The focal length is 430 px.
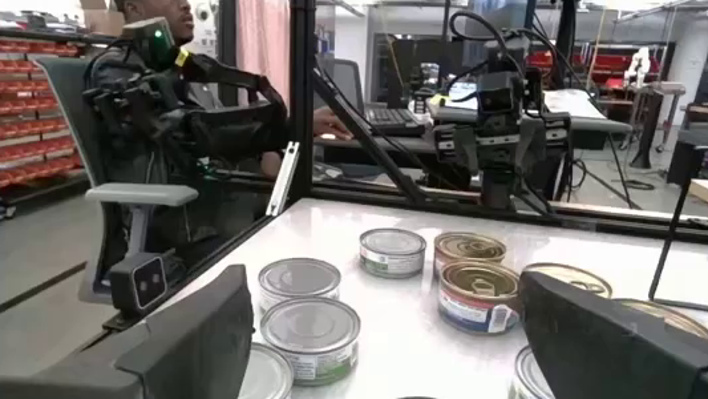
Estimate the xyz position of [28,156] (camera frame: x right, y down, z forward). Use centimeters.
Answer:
(-261.2, -34.6, 342.0)

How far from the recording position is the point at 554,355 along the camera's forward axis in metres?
0.093

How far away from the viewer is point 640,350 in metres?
0.069

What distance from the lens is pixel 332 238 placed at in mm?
629

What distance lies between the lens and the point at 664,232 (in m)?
0.706

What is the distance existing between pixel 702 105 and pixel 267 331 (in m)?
5.397

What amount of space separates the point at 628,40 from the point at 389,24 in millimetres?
2512

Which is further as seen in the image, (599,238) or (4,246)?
(4,246)

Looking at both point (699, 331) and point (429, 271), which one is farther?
point (429, 271)

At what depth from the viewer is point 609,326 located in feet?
0.250

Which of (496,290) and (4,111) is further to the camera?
(4,111)

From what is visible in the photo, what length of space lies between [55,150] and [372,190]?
12.585 feet

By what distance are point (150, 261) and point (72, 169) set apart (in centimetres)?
411.7

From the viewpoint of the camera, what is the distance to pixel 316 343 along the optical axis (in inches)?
13.10

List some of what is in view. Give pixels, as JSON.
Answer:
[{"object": "person", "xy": [164, 0]}]

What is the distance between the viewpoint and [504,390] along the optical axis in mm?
341

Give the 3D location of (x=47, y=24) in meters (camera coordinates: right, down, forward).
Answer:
(-2.718, -1.546, 3.808)

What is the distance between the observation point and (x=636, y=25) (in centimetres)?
449.7
